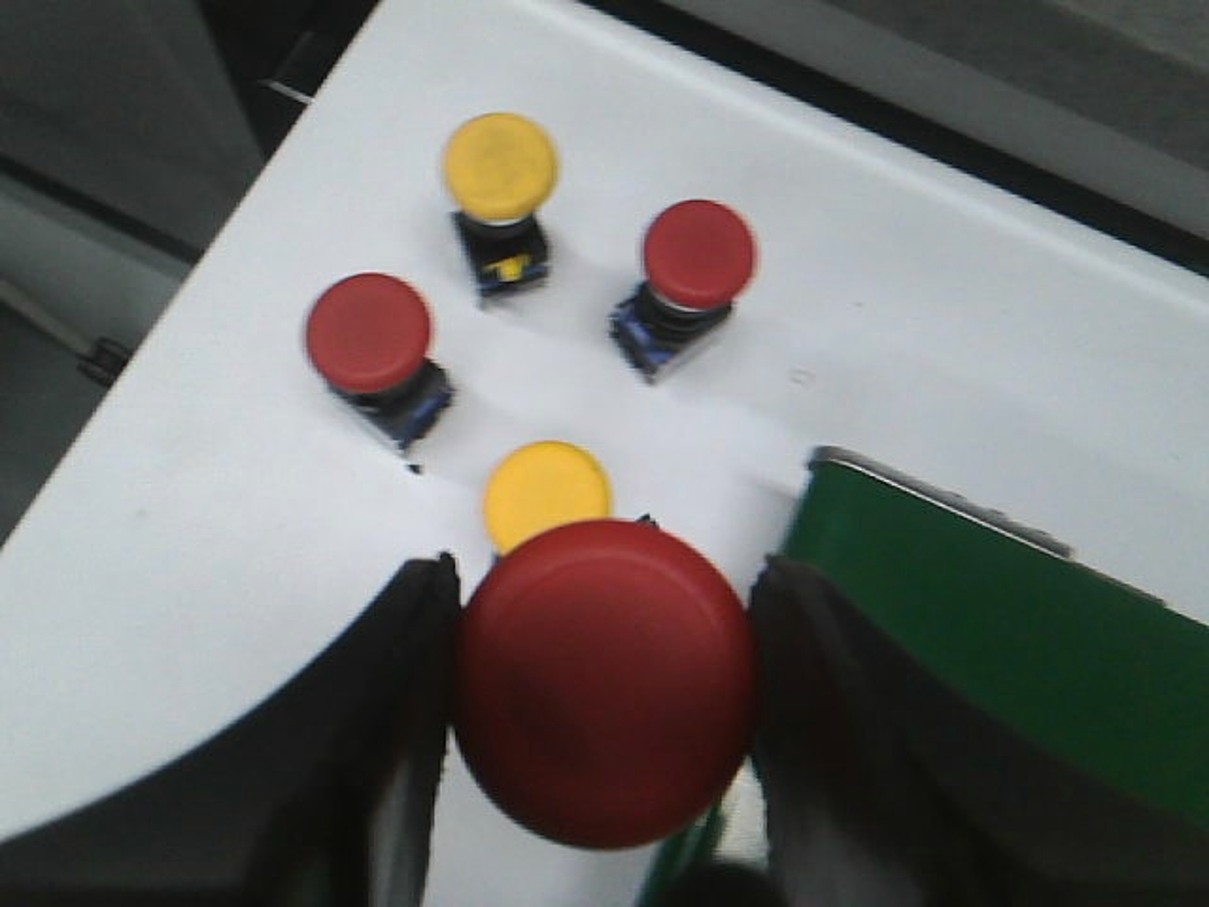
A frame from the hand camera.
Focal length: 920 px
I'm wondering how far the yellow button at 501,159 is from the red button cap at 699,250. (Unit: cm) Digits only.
7.0
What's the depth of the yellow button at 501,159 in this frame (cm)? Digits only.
29.9
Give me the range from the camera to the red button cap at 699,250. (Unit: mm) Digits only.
296
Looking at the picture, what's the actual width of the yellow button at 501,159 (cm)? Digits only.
3.6
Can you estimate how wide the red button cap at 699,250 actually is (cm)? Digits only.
3.5
